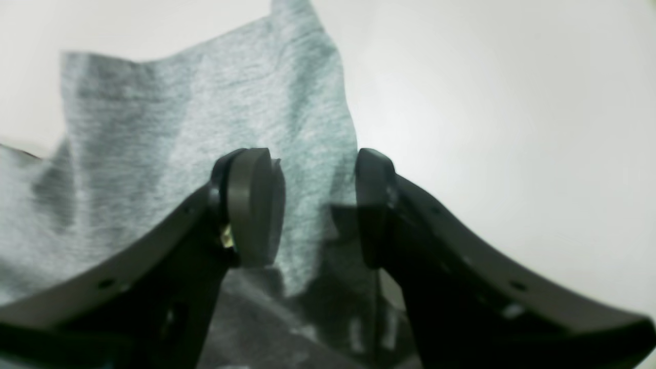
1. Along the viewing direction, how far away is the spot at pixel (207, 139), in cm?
12.9 cm
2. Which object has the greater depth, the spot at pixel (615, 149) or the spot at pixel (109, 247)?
The spot at pixel (109, 247)
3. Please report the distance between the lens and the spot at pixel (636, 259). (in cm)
10.4 cm
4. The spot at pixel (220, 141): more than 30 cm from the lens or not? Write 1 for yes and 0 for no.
0
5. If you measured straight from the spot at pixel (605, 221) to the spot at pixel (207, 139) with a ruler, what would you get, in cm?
16.8 cm
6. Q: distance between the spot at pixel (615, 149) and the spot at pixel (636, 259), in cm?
4.2 cm
